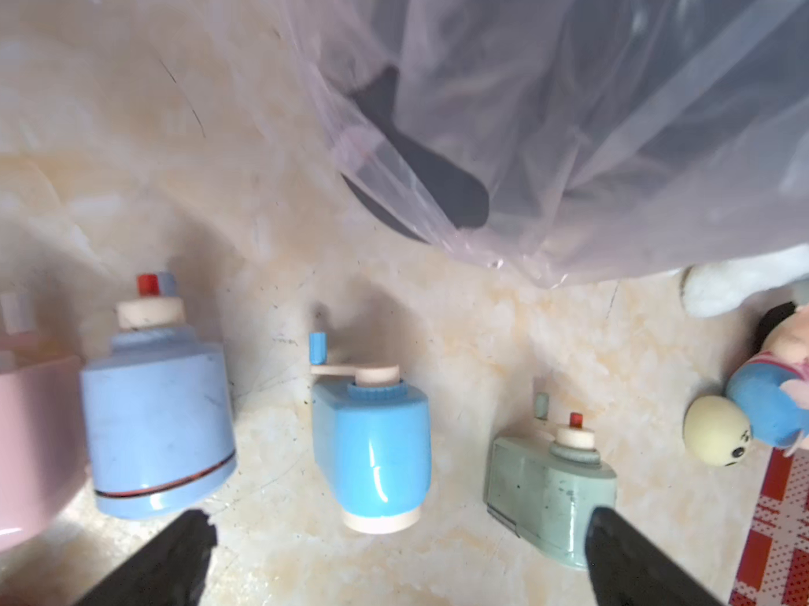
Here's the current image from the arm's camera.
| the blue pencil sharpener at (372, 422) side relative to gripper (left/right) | Left. |
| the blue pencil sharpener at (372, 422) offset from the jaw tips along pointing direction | 0.093 metres. |
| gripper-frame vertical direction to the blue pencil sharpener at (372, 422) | Down. |
